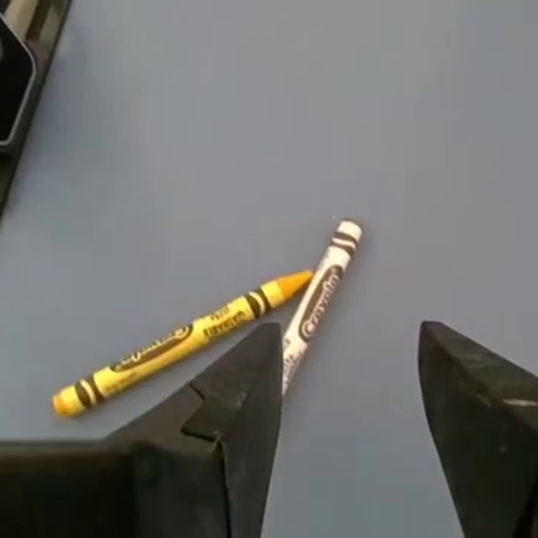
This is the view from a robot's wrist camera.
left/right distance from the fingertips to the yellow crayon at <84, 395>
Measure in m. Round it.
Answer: left 0.08 m
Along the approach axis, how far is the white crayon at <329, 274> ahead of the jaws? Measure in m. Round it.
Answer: 0.06 m
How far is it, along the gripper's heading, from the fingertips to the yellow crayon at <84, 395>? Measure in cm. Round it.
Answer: 3 cm
